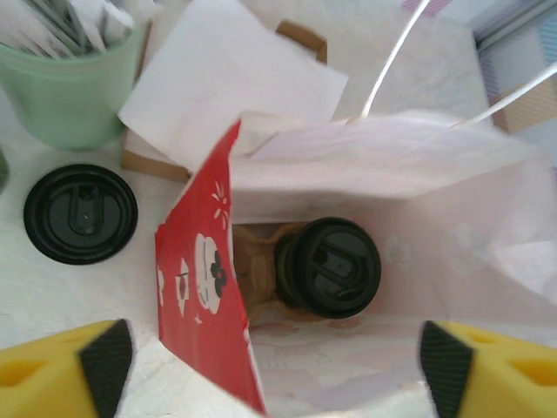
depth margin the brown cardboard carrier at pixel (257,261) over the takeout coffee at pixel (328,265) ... 6 cm
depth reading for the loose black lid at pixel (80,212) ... 31 cm
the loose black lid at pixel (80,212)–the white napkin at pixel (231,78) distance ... 21 cm
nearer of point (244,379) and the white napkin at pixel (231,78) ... Point (244,379)
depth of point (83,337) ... 8 cm
